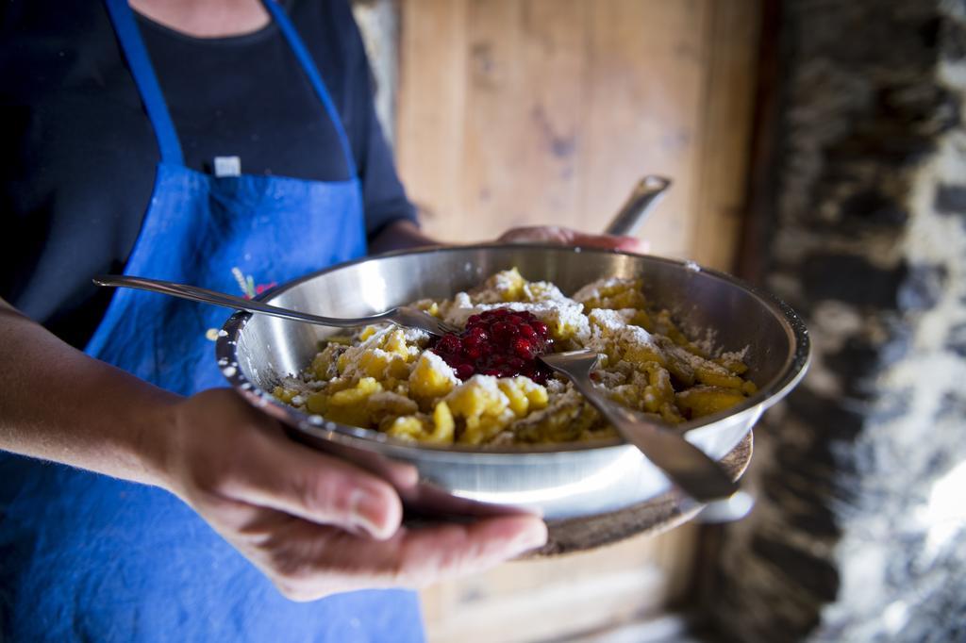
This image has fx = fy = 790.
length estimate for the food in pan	24.3 centimeters
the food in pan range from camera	40.1 centimeters
